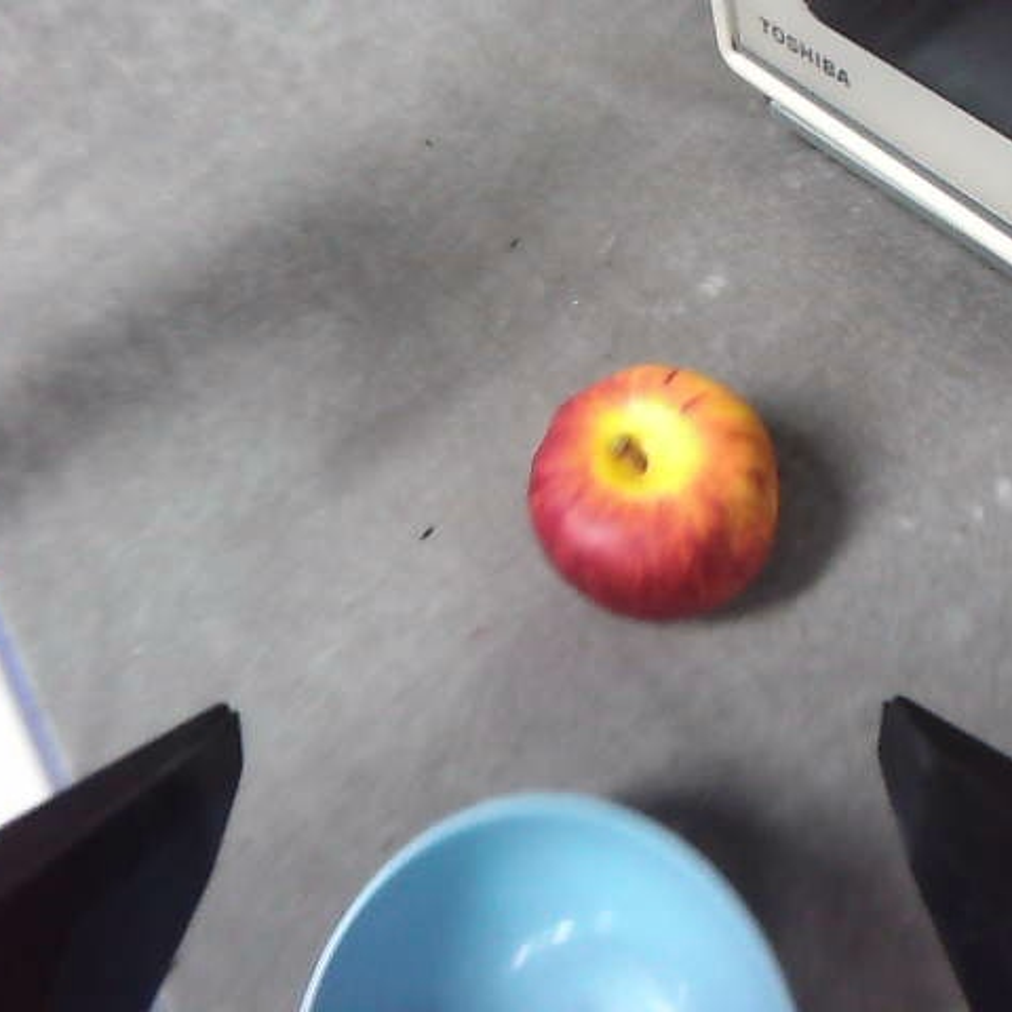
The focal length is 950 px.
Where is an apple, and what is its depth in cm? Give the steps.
Location: (656, 490)
Edges: (653, 365), (653, 618)
Size in pixels = 618 - 365 = 253 px
Actual size ~ 7.2 cm
Depth = focal length * actual size / size in pixels = 950 * 7.2 / 253 = 27.0 cm
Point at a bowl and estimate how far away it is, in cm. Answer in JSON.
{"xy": [549, 905], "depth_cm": 26.3}
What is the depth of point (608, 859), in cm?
24.7
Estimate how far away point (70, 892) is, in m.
0.087
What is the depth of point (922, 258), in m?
0.328
